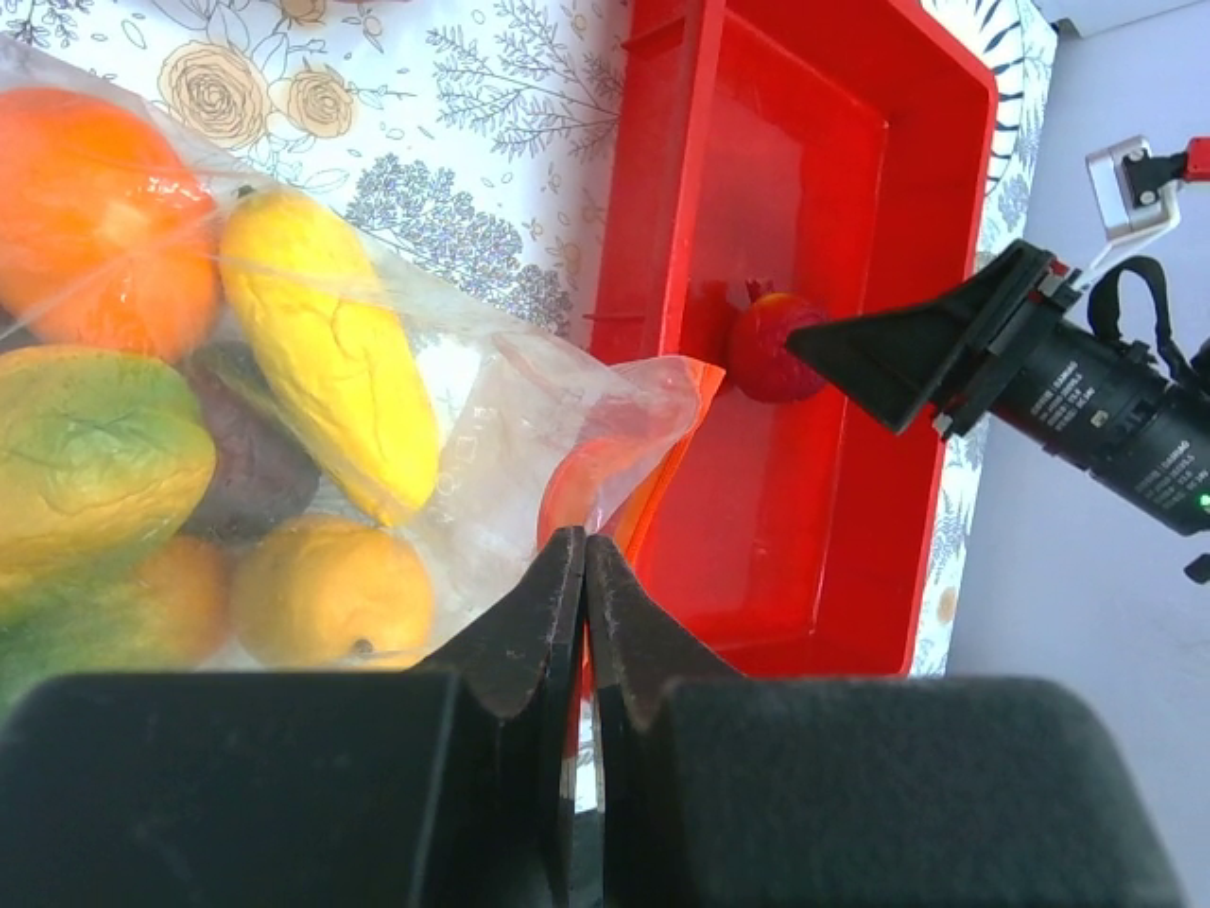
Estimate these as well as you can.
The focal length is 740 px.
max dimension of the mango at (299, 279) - 11.6 cm
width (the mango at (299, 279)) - 4.5 cm
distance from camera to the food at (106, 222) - 20.5 cm
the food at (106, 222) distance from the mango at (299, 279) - 5.2 cm
